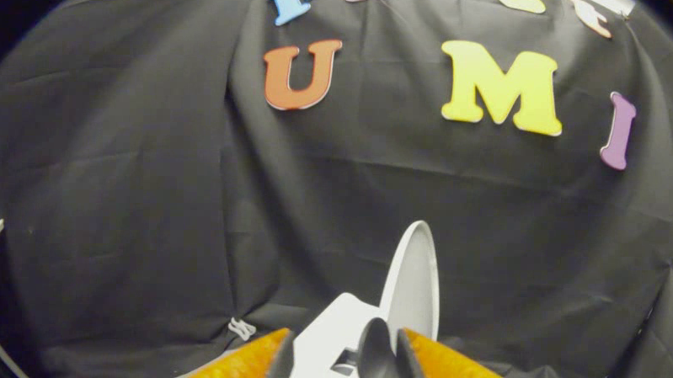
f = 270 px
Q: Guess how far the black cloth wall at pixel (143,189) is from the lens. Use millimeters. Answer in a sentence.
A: In this image, the depth of the black cloth wall at pixel (143,189) is roughly 803 millimeters.
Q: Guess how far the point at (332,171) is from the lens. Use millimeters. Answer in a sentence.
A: In this image, the depth of the point at (332,171) is roughly 1000 millimeters.
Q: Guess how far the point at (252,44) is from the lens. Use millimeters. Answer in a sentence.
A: In this image, the depth of the point at (252,44) is roughly 930 millimeters.
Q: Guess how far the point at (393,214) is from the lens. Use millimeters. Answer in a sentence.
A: In this image, the depth of the point at (393,214) is roughly 935 millimeters.
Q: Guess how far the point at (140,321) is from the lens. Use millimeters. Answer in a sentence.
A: In this image, the depth of the point at (140,321) is roughly 796 millimeters.
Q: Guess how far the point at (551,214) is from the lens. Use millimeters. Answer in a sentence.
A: In this image, the depth of the point at (551,214) is roughly 689 millimeters.
